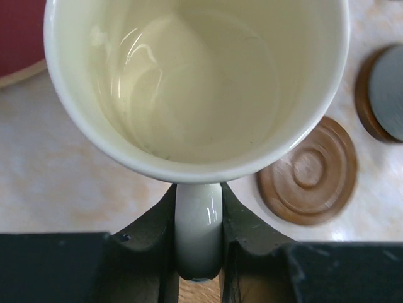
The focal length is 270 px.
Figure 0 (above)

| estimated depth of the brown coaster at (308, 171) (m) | 0.265 |
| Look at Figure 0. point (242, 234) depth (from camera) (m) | 0.078 |
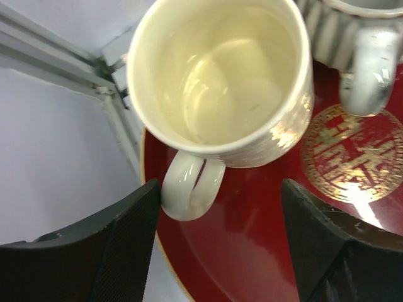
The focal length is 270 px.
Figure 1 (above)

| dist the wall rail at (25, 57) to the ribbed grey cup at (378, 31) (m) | 0.235 |
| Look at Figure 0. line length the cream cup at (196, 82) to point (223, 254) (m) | 0.084 |
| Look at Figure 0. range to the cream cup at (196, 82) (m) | 0.138 |
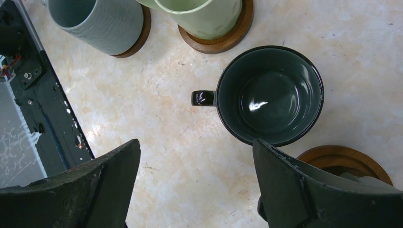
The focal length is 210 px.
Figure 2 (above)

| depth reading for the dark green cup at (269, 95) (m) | 0.255 |
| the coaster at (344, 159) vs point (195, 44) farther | point (195, 44) |
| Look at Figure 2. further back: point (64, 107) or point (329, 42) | point (64, 107) |
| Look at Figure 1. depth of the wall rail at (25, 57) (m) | 0.214 |
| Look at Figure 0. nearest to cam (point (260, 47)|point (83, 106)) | point (83, 106) |
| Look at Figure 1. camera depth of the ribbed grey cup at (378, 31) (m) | 0.117 |
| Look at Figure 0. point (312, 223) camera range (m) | 0.262 |
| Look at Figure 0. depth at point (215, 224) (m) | 0.095 |
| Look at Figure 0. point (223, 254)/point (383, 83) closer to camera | point (223, 254) |
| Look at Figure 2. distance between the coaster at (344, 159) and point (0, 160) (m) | 0.648 |
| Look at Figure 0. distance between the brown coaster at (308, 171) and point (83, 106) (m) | 0.229 |
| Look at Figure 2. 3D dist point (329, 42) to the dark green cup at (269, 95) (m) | 0.095 |
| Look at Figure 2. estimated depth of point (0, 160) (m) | 0.450 |
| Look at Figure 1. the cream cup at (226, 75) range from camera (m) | 0.153 |
